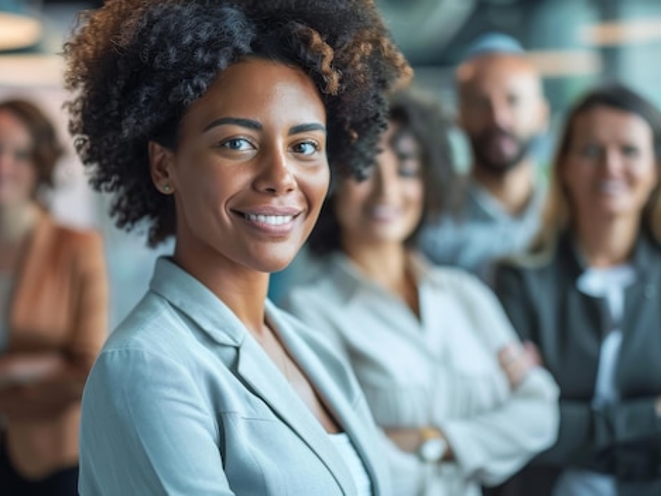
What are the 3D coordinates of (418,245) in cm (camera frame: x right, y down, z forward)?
(25, -1, 304)

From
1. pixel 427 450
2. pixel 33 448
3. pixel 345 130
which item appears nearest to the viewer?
pixel 345 130

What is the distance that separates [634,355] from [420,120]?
0.88 metres

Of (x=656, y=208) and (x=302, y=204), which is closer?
(x=302, y=204)

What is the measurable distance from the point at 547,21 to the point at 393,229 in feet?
14.8

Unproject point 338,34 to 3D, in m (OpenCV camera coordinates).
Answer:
(0.01, -0.32, 1.58)

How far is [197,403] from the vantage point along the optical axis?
134 cm

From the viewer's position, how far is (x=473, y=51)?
4.04m

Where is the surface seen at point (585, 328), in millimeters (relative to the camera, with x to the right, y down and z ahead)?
(714, 225, 2944)

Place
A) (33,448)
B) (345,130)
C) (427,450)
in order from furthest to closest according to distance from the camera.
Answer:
(33,448) → (427,450) → (345,130)

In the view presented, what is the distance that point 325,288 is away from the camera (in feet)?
9.05

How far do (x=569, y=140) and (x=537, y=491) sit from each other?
3.36ft

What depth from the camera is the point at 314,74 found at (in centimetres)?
154

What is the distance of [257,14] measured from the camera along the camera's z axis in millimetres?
1537

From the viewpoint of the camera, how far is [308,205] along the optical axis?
5.04ft

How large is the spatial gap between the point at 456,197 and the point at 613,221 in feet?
1.49

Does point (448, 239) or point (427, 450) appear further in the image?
point (448, 239)

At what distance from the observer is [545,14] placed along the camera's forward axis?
22.6 ft

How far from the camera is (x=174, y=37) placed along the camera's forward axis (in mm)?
1464

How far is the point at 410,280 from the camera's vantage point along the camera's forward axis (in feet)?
9.37

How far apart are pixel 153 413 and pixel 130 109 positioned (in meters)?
0.46

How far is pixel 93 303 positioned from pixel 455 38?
14.0 feet

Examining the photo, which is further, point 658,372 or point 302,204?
point 658,372
